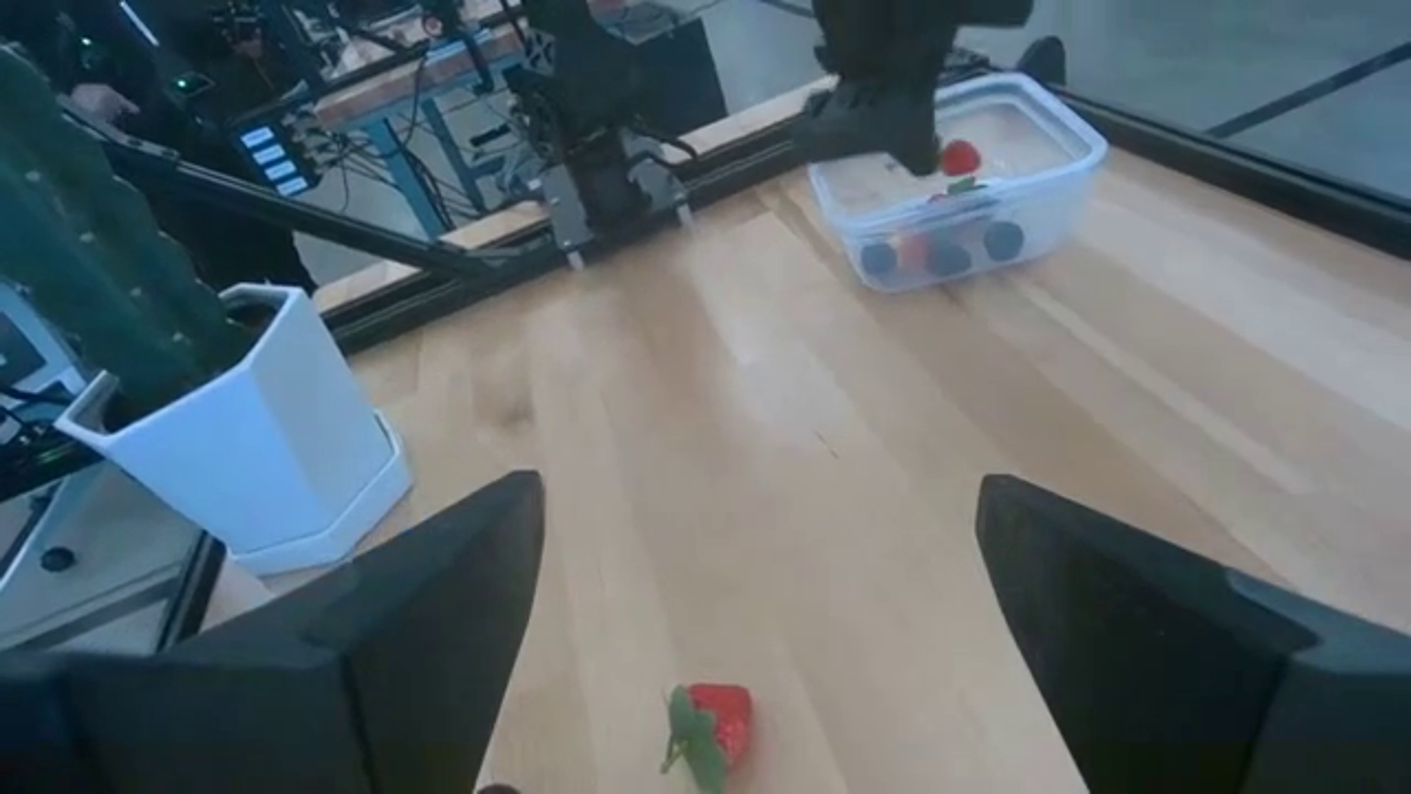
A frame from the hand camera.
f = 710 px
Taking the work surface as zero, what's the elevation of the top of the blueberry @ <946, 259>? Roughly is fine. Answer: 29 mm
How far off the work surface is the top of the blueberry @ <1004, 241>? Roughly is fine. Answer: 36 mm
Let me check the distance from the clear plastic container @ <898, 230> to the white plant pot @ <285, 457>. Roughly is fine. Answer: 381 mm
